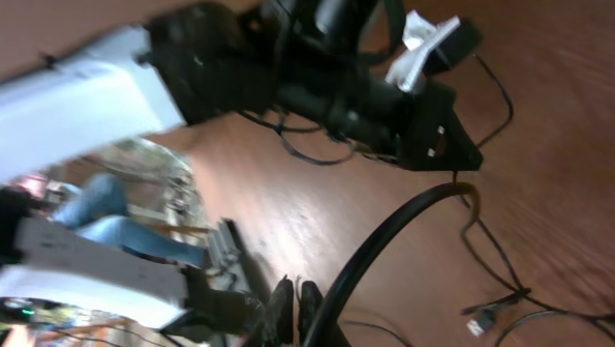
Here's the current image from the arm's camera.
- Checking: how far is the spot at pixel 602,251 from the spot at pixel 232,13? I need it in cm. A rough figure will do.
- ~36 cm
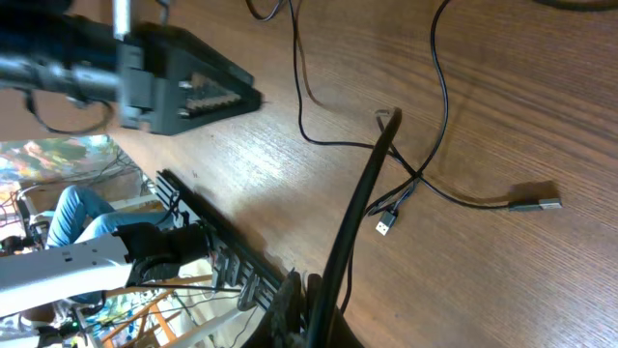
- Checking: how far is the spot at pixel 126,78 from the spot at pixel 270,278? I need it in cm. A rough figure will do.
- ~35 cm
